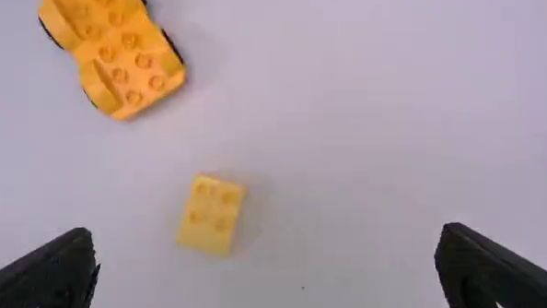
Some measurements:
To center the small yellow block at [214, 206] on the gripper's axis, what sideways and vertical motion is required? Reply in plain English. The gripper should go 32 mm to the left and 70 mm down.
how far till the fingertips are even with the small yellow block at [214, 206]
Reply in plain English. Approximately 99 mm.
